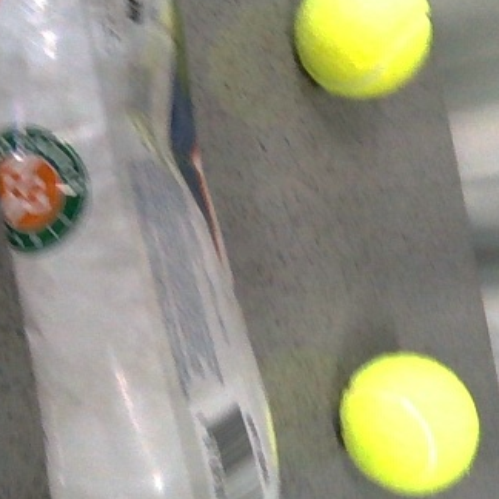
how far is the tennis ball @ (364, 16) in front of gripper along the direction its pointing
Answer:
21.7 cm
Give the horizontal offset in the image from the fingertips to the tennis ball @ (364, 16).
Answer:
7.1 cm to the right
